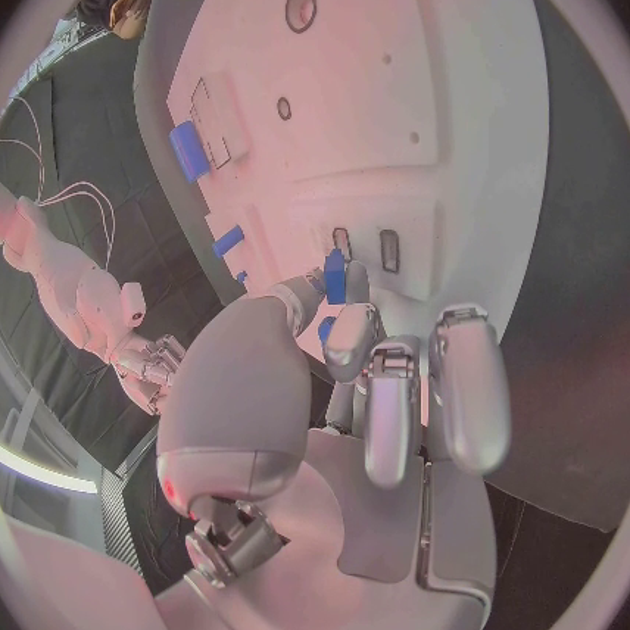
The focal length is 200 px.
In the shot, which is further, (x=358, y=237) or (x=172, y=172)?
(x=172, y=172)

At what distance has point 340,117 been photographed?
0.085 metres

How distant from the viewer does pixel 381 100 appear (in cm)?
6.8

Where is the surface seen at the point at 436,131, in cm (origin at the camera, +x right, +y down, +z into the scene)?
(5.1, -6.2, 6.2)

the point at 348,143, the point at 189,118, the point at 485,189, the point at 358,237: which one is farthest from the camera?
the point at 189,118

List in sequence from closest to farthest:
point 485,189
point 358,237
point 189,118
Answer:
point 485,189, point 358,237, point 189,118

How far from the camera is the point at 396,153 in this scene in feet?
0.258

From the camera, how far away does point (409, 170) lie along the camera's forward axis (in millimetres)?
85

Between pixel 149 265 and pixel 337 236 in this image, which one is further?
pixel 149 265

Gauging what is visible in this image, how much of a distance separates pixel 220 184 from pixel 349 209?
19.8 centimetres

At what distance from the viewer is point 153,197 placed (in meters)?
0.736

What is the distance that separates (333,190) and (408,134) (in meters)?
0.061

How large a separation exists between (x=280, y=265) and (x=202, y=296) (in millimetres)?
1147

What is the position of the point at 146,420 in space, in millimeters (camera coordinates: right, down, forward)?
(-1071, 529, 929)

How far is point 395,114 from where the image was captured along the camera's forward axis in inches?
2.68

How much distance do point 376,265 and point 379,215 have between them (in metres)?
0.030

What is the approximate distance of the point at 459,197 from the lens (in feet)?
0.246

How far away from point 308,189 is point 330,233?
3.2cm

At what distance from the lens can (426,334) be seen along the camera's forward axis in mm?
140

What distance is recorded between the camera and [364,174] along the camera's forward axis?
0.104 metres

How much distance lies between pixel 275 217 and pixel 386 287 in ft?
0.388

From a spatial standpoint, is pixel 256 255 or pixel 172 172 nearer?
pixel 256 255

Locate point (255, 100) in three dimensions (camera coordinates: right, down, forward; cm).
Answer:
(-4.4, -12.7, 11.2)
